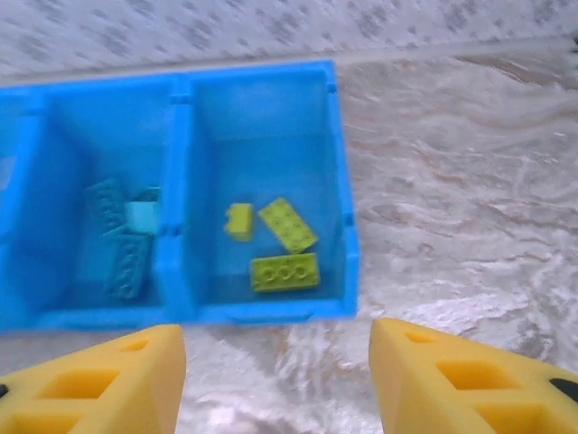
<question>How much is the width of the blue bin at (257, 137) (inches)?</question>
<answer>5.9</answer>
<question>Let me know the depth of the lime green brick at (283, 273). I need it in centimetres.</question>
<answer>39.8</answer>
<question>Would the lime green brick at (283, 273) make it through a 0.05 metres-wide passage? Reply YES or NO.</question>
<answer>YES.</answer>
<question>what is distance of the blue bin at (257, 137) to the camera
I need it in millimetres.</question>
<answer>488</answer>
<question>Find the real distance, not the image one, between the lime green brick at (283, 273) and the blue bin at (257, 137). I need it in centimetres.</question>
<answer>17.5</answer>
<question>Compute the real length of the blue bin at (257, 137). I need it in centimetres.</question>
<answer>24.4</answer>
